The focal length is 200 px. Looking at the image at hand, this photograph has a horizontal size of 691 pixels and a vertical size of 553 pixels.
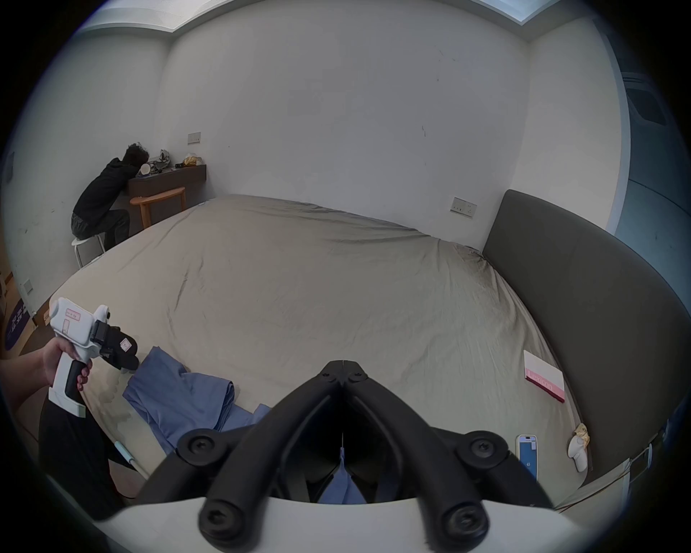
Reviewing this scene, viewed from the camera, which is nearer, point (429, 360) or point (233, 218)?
point (429, 360)

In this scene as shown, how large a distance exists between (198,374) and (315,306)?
13.06 inches

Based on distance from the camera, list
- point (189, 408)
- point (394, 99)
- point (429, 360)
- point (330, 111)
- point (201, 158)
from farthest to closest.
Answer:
point (201, 158) > point (330, 111) > point (394, 99) > point (429, 360) > point (189, 408)

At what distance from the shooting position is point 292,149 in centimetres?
116.6

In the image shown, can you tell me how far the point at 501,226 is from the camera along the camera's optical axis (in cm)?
102.3

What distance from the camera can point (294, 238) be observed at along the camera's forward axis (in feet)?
2.84

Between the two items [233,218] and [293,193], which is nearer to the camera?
[233,218]

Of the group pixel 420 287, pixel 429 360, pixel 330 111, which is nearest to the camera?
pixel 429 360

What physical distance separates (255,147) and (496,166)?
165.5cm

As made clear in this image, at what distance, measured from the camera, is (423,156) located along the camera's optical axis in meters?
1.06

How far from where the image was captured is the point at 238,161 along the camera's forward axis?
1250 millimetres

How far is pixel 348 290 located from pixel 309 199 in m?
0.95

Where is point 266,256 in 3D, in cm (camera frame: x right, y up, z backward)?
(-28.8, 7.3, -70.4)

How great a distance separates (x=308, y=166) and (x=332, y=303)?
105.6cm

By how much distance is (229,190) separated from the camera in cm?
138.0

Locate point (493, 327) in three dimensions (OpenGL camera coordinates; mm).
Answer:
(520, -178, -581)

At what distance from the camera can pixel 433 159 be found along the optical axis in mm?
1058

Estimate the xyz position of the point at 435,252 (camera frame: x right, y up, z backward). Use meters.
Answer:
(0.487, 0.131, -1.033)

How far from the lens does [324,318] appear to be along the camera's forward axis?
0.51 metres

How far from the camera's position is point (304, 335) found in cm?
45.2

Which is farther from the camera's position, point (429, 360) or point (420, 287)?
point (420, 287)

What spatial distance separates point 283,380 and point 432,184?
129.6 centimetres

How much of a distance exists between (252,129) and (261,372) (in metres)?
1.53
